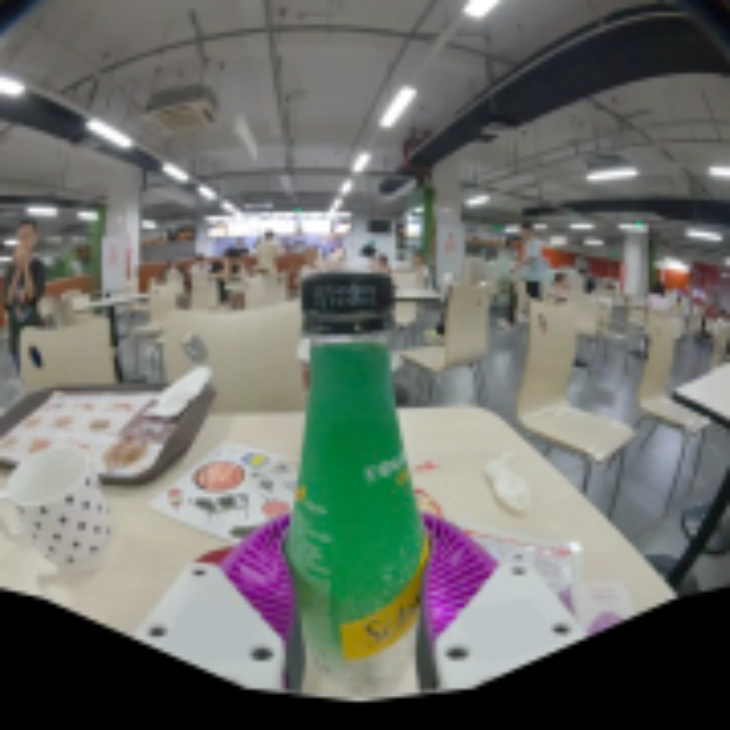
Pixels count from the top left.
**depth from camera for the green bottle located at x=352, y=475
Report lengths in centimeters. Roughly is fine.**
about 9 centimeters

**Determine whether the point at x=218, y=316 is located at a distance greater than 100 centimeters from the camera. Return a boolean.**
false

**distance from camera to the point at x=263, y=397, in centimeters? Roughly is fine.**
about 71 centimeters

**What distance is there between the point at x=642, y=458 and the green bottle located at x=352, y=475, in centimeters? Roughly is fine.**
about 248 centimeters

